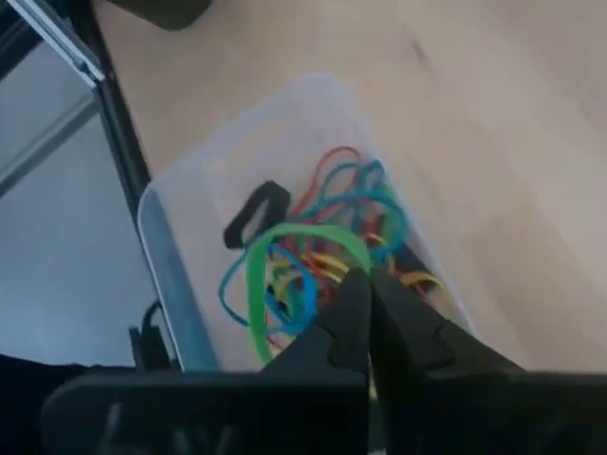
measured depth of the spot at pixel 147,130 (centimetres): 37
measured depth of the spot at pixel 288,182 (centimetres): 30
measured depth of the spot at pixel 157,169 (centimetres): 35
measured depth of the spot at pixel 271,210 (centimetres): 27
measured depth of the spot at pixel 109,139 (centimetres): 38
measured depth of the spot at pixel 382,205 (centimetres): 26
the spot at pixel 182,410 depth (centimetres): 3
the spot at pixel 382,205 to the spot at pixel 182,410 dist (centimetres): 23
